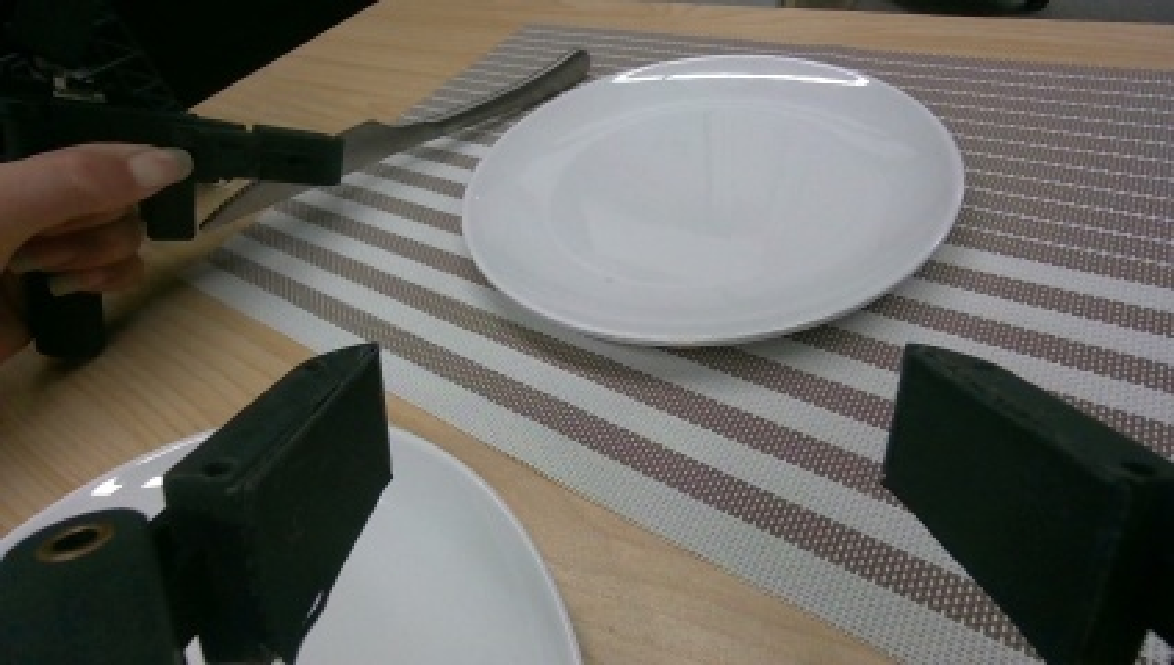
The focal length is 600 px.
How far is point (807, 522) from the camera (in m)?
0.163
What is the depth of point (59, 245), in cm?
23.5
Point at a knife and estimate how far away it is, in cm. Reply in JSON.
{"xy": [377, 139], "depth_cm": 31.4}
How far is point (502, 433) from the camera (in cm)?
20.1
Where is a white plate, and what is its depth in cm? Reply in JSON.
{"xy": [710, 200], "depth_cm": 26.0}
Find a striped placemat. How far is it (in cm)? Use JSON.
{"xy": [718, 441], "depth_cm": 18.4}
